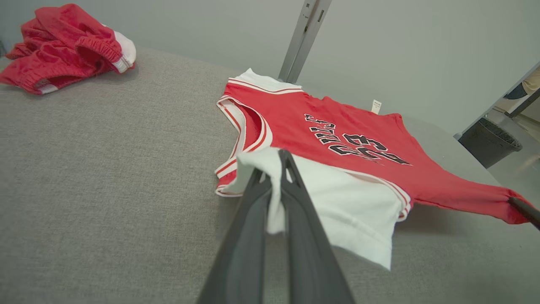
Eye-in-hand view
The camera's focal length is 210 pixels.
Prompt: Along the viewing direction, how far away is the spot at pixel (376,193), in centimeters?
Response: 13.8 centimeters

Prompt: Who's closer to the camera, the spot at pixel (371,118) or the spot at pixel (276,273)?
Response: the spot at pixel (276,273)

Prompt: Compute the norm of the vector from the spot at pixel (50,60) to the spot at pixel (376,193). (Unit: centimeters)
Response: 40.5 centimeters

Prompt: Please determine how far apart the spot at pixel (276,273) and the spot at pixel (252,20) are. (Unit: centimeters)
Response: 69.5 centimeters

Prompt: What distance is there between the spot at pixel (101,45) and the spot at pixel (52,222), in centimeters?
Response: 22.2 centimeters

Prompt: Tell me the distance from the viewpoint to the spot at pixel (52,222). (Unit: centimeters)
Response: 16.5 centimeters

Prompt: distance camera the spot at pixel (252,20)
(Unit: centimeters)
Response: 65.0 centimeters

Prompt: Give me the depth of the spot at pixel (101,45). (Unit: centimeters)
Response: 26.0 centimeters

